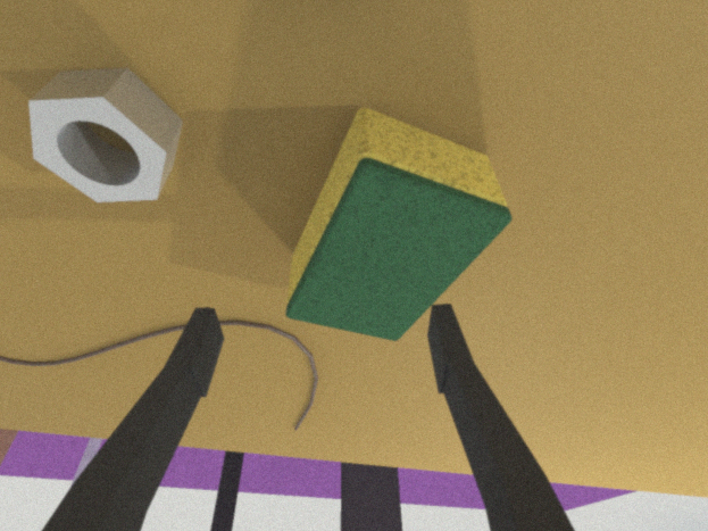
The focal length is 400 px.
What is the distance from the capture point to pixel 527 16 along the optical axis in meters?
0.121

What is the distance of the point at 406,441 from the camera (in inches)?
16.22

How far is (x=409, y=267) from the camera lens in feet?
0.496

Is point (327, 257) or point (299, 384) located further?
point (299, 384)

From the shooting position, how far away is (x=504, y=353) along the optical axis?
27.7 cm

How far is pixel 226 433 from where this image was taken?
0.388 meters

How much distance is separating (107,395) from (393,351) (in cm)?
23.0

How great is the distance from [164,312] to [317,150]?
0.144 m

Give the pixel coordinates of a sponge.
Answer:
(392, 227)

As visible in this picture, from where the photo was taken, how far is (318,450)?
0.430m

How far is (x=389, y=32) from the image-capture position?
0.408 feet

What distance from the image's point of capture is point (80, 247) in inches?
7.65

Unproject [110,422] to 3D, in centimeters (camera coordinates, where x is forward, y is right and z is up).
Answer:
(36.2, -21.7, -14.0)

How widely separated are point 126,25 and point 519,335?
0.253 meters

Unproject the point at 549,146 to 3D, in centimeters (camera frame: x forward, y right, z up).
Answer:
(15.5, 7.6, 4.6)

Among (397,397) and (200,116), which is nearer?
(200,116)

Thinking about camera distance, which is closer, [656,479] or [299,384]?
[299,384]

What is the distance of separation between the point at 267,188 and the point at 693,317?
10.41 inches

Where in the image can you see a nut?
(90, 152)
